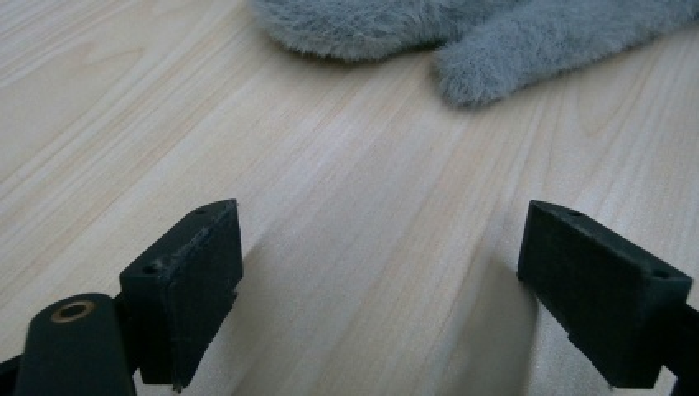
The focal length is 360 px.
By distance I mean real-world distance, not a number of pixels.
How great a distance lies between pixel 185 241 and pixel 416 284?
64 millimetres

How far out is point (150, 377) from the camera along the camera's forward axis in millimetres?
63

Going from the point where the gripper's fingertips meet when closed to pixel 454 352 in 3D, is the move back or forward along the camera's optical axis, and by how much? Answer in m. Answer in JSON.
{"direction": "back", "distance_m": 0.018}

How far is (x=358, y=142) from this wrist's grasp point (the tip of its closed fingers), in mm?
31

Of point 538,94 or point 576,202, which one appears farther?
point 538,94

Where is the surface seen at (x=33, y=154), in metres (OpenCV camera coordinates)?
(-0.110, -0.015, 0.123)

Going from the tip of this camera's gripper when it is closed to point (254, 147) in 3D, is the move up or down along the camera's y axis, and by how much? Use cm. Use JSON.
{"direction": "up", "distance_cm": 2.5}

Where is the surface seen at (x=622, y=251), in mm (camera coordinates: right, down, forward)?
(50, 10, 65)

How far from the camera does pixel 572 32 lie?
0.424 feet

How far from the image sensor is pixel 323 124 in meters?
0.130

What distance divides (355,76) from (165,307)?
109 mm

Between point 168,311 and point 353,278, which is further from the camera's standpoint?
point 353,278

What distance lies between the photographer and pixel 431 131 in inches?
5.06

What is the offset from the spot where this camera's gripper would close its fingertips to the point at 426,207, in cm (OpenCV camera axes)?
(1.5, -0.5, 0.1)

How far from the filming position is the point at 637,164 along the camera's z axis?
0.123 meters

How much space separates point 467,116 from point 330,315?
8.6cm

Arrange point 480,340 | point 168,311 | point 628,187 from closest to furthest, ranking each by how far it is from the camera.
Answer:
point 168,311 < point 480,340 < point 628,187

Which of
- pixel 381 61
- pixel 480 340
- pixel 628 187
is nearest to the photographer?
pixel 480 340

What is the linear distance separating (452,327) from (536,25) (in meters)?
0.110

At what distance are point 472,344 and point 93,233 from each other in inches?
4.61

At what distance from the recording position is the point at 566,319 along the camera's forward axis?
77 mm

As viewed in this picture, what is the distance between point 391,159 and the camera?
0.404 feet

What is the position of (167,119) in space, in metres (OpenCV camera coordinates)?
(-0.067, -0.029, 0.131)

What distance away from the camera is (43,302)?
0.101 metres

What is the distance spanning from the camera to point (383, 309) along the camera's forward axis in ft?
0.330

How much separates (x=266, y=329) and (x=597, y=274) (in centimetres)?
7.9

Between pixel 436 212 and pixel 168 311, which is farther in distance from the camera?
pixel 436 212
